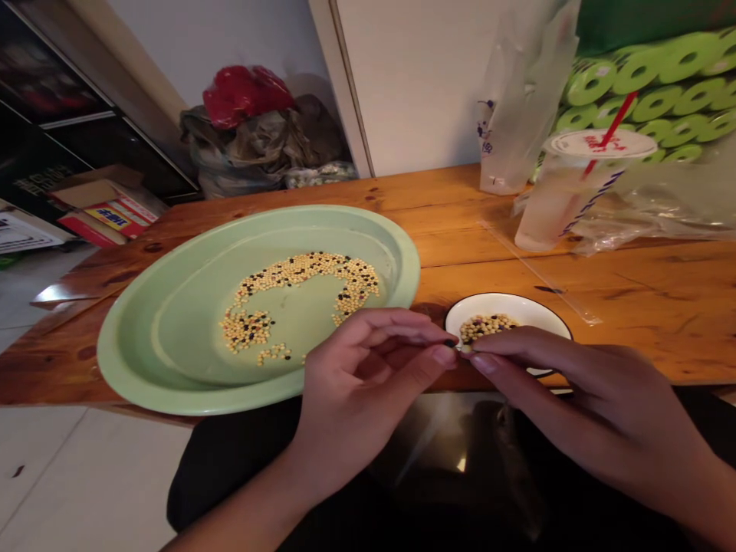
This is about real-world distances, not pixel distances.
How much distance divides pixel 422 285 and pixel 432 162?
0.49m

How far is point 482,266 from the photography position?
35.2 cm

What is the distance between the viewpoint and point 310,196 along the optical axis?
63.4 cm

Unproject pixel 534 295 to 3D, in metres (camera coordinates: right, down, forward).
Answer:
(0.216, 0.033, 0.301)

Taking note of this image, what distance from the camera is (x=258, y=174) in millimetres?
1173

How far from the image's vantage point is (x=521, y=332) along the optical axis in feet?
0.38

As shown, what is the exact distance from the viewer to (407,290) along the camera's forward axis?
8.70 inches

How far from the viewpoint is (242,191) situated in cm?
142.7

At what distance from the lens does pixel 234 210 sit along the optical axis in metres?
0.65

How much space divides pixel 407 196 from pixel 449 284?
0.32m

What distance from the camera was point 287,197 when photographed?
644 millimetres

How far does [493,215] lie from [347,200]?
0.33 meters

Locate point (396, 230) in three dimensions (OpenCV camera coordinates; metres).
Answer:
(0.035, -0.072, 0.292)

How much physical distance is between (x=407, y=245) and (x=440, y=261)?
133mm

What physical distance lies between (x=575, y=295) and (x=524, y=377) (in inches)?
10.35

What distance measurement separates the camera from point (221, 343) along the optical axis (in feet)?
1.10

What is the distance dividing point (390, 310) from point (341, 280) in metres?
0.25

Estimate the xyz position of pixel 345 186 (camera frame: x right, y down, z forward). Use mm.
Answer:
(-57, -310, 643)
